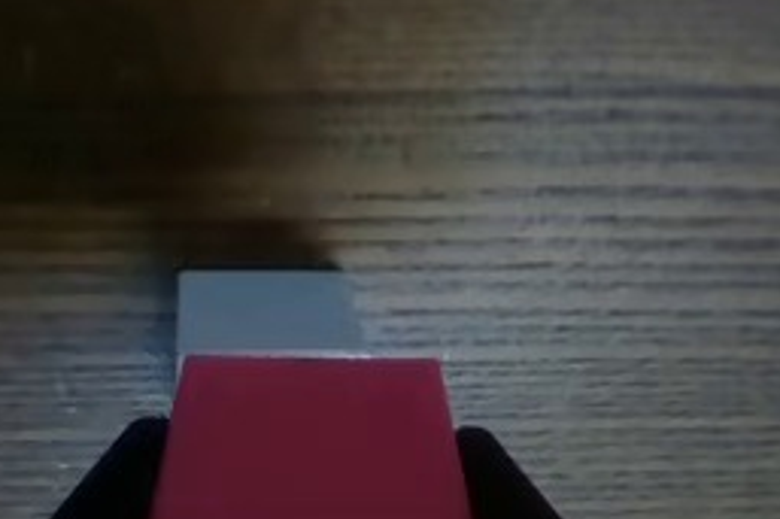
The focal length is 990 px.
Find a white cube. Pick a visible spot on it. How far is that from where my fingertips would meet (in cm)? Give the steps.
Where the fingertips would meet: pixel (299, 487), depth ≈ 9.6 cm
White cube: pixel (262, 314), depth ≈ 14.2 cm
Forward = object depth - fingertip depth = 14.2 - 9.6 = 4.6 cm
Right of the fingertips ≈ -0.5 cm
Down from the fingertips ≈ -0.8 cm
Total distance = √(forward² + right² + down²) = √(4.6² + (-0.5)² + (-0.8)²) = 4.7 cm
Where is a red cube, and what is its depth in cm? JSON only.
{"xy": [311, 456], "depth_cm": 8.2}
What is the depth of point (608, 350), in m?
0.163
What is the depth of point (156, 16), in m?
0.141
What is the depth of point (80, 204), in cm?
14.7
